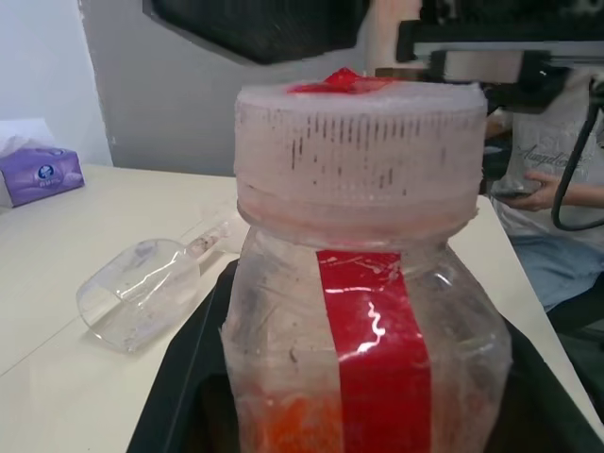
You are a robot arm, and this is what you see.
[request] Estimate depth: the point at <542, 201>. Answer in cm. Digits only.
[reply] 83.7
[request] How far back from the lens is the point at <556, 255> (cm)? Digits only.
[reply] 87.2
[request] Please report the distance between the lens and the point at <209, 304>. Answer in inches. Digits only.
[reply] 2.8
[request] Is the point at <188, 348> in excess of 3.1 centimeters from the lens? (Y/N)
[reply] Y
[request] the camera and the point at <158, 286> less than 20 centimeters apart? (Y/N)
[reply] N
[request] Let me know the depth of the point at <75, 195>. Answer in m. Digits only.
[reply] 0.621
